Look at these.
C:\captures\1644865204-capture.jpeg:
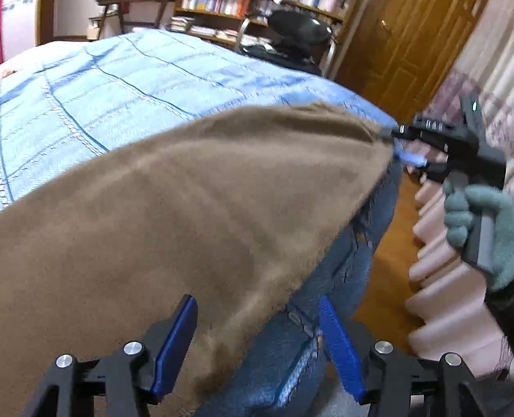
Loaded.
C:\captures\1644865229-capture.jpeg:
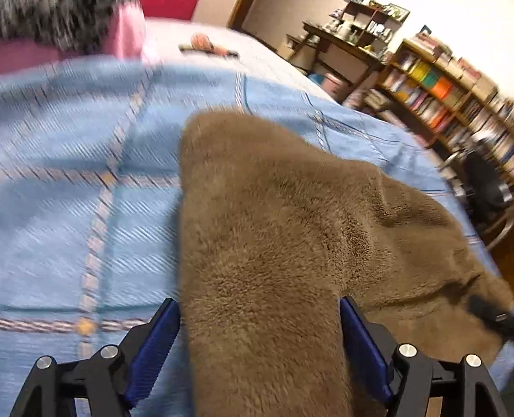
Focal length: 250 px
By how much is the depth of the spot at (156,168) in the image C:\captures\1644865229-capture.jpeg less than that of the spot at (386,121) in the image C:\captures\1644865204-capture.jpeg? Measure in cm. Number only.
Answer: 20.3
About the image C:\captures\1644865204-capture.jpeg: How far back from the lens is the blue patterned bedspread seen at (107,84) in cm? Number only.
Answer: 37.1
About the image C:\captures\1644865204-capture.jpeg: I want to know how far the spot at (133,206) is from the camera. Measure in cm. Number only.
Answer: 16.2
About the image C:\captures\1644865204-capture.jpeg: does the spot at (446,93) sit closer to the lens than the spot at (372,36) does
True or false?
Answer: True.
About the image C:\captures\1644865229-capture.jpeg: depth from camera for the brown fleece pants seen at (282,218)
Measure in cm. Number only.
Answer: 11.4
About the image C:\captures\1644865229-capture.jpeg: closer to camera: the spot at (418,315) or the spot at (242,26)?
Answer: spot at (418,315)
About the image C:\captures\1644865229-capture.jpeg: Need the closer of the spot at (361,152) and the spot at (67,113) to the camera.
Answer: spot at (67,113)
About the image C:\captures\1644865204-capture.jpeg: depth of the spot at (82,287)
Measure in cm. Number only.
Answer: 11.8
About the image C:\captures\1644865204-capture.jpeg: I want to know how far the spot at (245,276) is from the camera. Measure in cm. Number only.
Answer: 15.2
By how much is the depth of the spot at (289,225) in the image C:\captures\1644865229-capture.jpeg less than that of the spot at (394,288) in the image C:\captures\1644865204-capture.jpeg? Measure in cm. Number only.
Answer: 79.8
